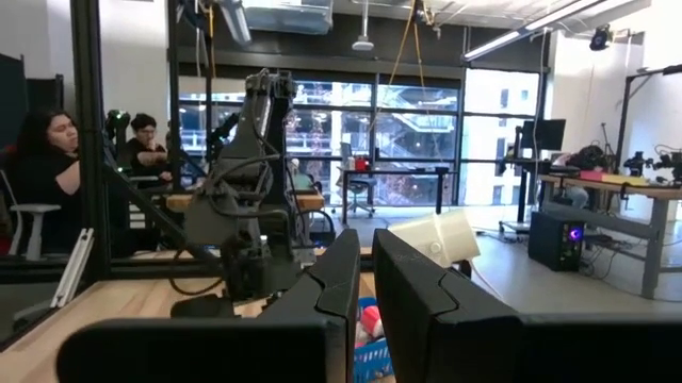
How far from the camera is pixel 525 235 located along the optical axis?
370.9cm

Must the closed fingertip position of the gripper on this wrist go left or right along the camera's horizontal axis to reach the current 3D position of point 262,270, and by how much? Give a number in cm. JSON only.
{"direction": "left", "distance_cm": 10.3}

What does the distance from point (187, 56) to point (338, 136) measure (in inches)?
75.15

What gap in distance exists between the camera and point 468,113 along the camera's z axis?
14.863 ft

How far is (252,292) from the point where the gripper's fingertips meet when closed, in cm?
35.0

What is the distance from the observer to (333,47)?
168.12 inches

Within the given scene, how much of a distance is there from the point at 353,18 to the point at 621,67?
3002mm

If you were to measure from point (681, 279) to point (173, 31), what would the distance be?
4.23 meters

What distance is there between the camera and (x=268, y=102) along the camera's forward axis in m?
0.56

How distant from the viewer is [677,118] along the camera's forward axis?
3189 millimetres

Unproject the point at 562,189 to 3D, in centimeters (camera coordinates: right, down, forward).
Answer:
(225.5, 1.9, 347.5)

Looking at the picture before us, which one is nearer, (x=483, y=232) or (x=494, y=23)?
(x=483, y=232)

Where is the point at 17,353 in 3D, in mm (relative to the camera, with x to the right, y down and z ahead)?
(-419, 217, 449)

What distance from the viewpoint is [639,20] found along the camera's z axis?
3.74m

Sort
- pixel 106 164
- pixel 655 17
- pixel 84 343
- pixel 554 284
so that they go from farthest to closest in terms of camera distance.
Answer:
pixel 655 17 → pixel 554 284 → pixel 106 164 → pixel 84 343

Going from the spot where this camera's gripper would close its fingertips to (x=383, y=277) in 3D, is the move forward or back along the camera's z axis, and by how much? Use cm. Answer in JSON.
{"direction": "back", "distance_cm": 1.8}

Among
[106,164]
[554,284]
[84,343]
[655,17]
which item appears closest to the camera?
[84,343]

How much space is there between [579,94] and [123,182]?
15.326 feet

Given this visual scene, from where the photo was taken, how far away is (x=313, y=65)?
4.26 meters

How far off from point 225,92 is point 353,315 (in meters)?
4.42

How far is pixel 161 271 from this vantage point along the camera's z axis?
2.333 ft

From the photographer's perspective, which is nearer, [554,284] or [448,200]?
[554,284]

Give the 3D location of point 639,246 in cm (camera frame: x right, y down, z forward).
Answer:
(253.8, 49.3, 289.1)

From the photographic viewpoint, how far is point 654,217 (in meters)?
2.56

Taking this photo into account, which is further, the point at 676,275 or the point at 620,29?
the point at 620,29

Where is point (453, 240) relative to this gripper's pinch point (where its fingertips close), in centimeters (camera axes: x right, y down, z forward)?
(19.3, 7.6, 50.7)

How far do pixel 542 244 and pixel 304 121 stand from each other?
2.91 meters
